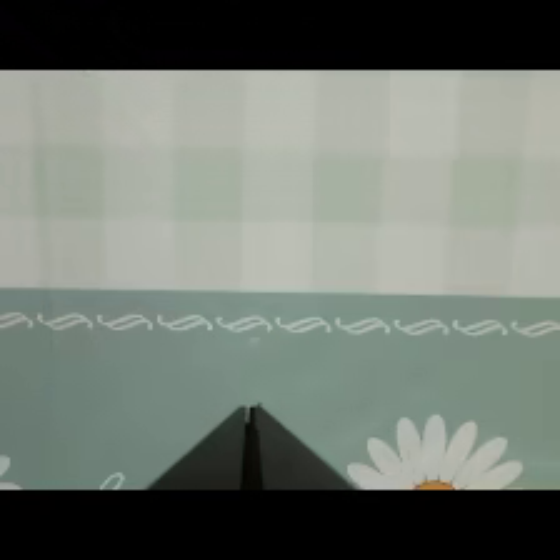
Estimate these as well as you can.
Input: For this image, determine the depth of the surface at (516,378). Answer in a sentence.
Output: The surface at (516,378) appears at a camera distance of 0.367 meters.
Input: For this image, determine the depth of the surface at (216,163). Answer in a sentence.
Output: The surface at (216,163) appears at a camera distance of 0.345 meters.
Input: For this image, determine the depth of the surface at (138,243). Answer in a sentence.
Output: The surface at (138,243) appears at a camera distance of 0.351 meters.
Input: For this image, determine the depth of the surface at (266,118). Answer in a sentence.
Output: The surface at (266,118) appears at a camera distance of 0.341 meters.
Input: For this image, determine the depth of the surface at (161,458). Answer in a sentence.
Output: The surface at (161,458) appears at a camera distance of 0.370 meters.
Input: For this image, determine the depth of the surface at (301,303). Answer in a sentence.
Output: The surface at (301,303) appears at a camera distance of 0.358 meters.
